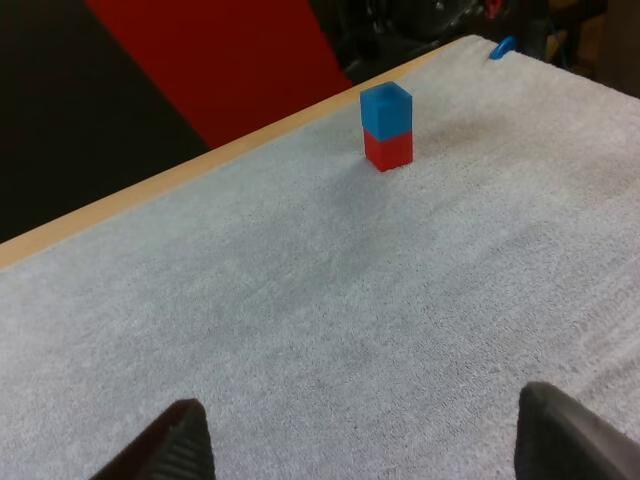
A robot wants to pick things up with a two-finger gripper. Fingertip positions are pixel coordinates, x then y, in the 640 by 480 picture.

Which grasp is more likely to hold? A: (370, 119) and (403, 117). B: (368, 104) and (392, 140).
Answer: B

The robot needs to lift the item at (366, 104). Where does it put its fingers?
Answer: [[350, 121], [423, 115]]

